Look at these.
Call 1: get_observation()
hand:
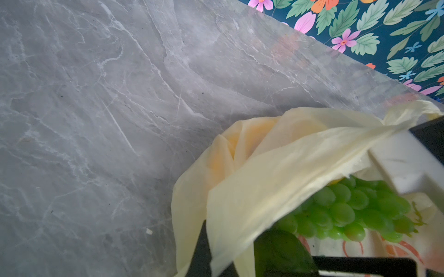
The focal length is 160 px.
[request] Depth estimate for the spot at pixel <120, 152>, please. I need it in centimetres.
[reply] 14.8 cm.
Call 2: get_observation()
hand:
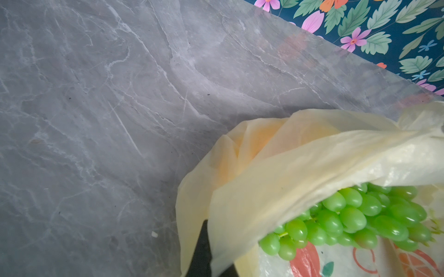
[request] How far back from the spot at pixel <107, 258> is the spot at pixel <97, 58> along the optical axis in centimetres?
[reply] 5.8 cm.
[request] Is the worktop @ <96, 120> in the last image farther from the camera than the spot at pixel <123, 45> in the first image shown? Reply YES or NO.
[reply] NO.
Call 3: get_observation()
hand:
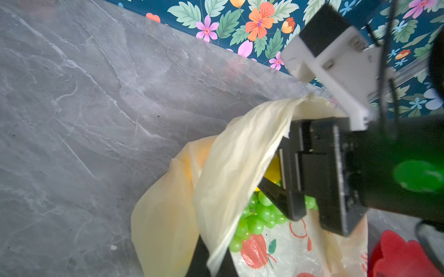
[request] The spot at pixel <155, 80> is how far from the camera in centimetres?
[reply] 26.2 cm.
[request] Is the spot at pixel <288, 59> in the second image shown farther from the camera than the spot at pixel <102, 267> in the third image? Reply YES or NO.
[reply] YES.
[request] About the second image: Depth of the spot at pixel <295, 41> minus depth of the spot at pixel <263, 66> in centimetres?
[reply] 6.3 cm.
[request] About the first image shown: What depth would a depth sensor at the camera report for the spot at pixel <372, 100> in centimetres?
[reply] 35.6 cm.
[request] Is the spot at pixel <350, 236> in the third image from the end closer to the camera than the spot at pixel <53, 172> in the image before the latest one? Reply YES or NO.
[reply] NO.
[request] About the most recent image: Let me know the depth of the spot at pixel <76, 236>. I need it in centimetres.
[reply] 14.0 cm.
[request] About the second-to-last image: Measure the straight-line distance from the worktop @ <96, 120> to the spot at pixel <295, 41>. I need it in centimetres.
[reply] 37.0 cm.
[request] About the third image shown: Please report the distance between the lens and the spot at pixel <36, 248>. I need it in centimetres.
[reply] 12.7 cm.
